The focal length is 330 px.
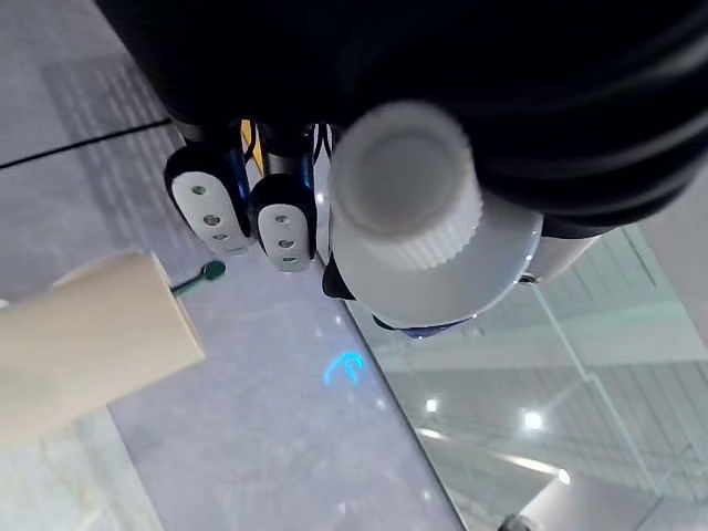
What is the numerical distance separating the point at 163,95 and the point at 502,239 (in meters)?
0.08

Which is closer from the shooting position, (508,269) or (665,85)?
(665,85)

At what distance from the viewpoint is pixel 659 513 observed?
1.309 ft

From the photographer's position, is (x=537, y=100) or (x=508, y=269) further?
(x=508, y=269)

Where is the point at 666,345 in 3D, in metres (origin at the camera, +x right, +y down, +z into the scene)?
(0.344, 0.076, 0.378)

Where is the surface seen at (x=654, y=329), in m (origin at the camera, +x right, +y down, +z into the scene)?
(0.330, 0.058, 0.379)

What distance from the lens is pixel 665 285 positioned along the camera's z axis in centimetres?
36.6

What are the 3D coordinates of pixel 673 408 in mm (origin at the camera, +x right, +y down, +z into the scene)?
(362, 152, 388)

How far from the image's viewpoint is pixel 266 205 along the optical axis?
0.10 meters

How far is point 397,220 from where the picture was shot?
0.203ft

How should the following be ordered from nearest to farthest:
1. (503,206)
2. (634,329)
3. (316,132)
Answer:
(503,206)
(316,132)
(634,329)

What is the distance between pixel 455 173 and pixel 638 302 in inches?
17.32

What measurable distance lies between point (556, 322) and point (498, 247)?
40.7 centimetres

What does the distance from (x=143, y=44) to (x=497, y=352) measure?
45.5cm

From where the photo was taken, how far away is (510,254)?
0.07 m

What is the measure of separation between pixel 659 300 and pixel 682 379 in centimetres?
9.8

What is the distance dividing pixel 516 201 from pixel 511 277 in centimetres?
1.8

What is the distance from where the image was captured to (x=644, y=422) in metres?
0.40

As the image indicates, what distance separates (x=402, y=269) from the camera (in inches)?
3.00

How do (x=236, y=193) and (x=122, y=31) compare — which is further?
(x=236, y=193)

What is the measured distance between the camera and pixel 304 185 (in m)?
0.10

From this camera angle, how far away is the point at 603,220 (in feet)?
0.20

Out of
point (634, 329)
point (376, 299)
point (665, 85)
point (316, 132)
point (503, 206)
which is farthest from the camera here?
point (634, 329)
